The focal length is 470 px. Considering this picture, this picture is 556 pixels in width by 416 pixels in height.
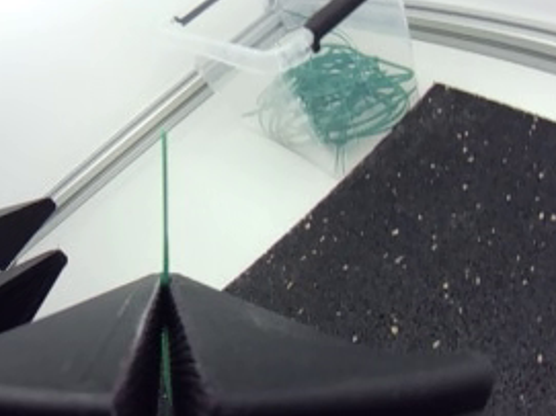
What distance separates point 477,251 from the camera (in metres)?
0.350

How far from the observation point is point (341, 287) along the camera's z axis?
1.264 ft

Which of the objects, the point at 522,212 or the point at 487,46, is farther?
the point at 487,46

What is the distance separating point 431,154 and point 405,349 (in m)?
0.194

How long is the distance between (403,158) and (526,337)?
8.61 inches

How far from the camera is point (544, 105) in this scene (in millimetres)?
420

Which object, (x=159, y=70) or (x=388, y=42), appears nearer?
(x=388, y=42)

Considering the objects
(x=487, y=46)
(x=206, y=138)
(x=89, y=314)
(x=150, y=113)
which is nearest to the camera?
(x=89, y=314)

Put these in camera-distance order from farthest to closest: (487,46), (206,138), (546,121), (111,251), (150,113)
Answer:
(150,113) → (206,138) → (111,251) → (487,46) → (546,121)

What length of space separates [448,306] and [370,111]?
23.2 centimetres

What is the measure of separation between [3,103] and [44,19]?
0.141 meters

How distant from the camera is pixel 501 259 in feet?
1.101

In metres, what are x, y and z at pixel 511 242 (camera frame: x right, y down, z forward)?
(0.189, 0.031, 0.340)

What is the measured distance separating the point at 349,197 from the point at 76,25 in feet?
1.536

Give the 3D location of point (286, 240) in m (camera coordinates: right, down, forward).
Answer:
(0.008, 0.031, 0.445)

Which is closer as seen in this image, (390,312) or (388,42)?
(390,312)

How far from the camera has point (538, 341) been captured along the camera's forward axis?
0.924 ft

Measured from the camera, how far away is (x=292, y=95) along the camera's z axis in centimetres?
39.2

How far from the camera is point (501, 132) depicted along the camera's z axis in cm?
41.2

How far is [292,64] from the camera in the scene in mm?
351

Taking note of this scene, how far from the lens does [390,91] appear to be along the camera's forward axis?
0.481 m

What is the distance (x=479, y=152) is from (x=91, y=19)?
1.814 ft

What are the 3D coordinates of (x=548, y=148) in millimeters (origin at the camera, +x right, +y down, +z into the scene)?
(252, -46, 374)
